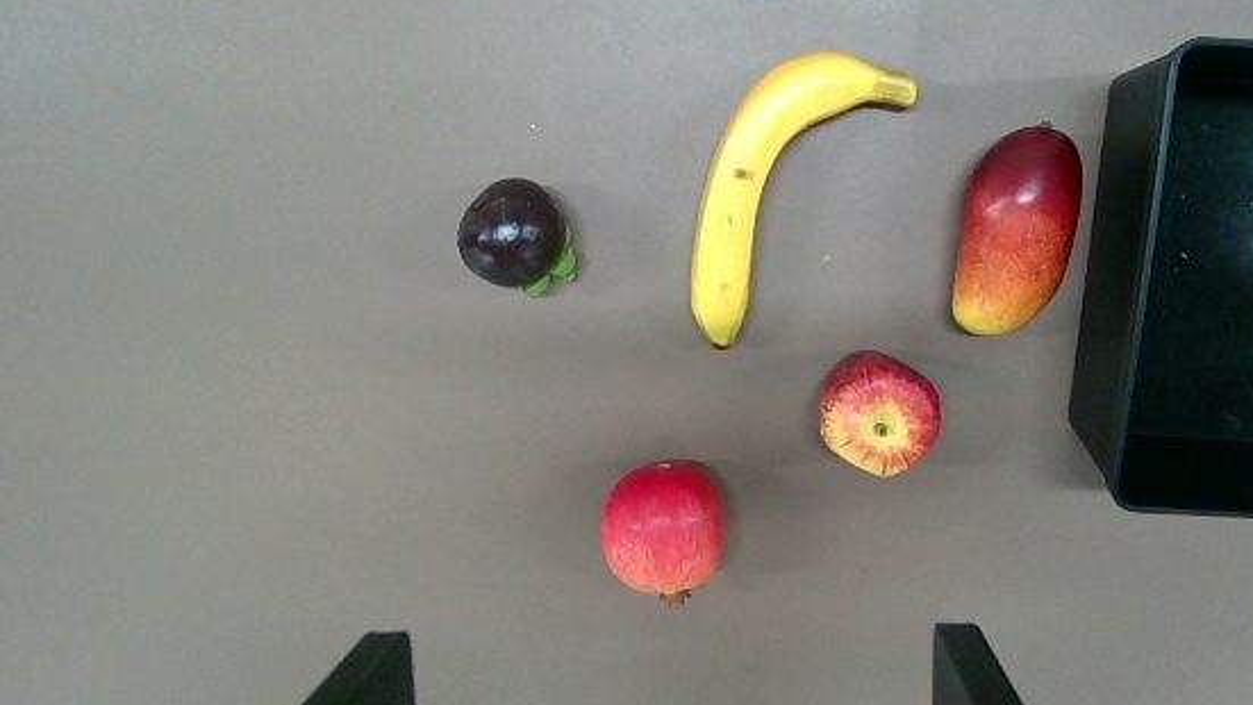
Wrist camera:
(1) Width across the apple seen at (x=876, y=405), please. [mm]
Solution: It measures about 70 mm.
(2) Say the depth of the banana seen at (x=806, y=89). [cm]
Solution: About 49.0 cm from the camera.
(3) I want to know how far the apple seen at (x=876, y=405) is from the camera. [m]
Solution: About 0.492 m from the camera.
